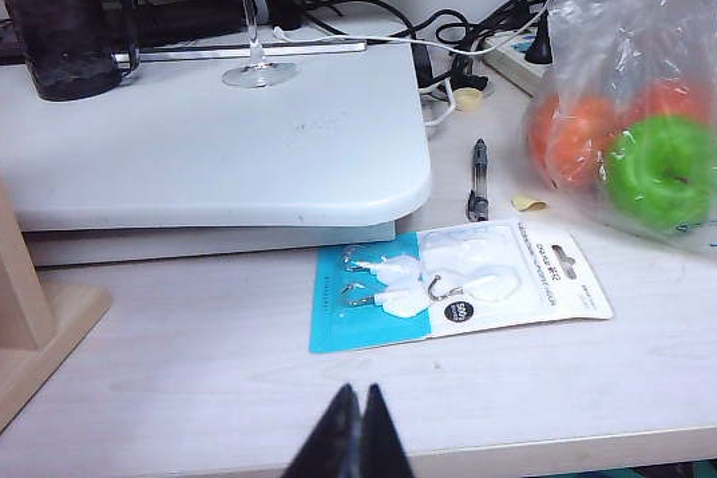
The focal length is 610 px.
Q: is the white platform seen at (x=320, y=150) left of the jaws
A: yes
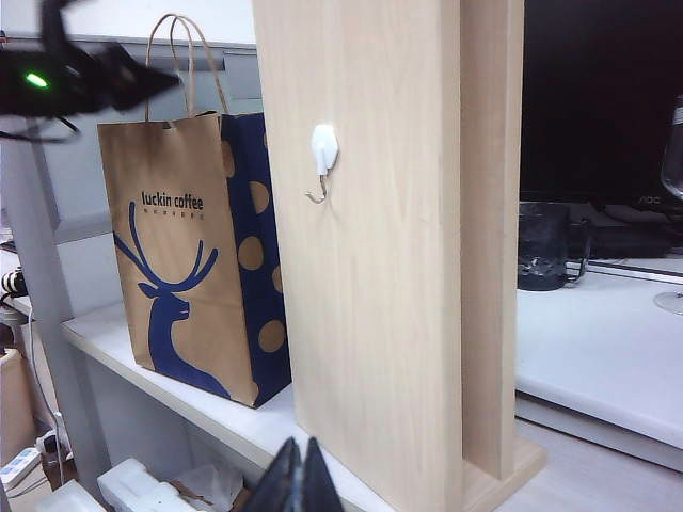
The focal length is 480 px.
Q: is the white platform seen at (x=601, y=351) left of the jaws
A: no
